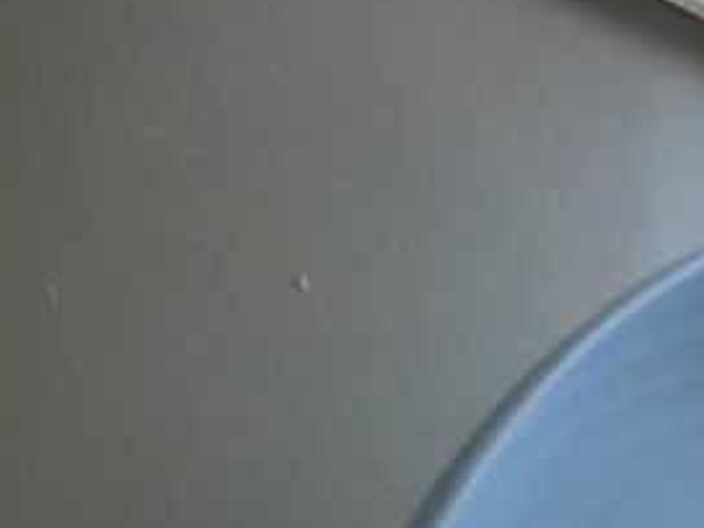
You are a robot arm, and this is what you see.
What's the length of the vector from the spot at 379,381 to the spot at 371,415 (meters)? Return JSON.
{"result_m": 0.009}

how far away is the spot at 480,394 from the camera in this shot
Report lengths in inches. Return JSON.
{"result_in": 12.7}

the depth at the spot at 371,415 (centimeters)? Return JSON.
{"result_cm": 30.2}

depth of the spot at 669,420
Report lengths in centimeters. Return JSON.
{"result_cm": 20.2}

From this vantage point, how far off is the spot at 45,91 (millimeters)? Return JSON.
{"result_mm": 268}

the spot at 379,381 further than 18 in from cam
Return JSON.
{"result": false}

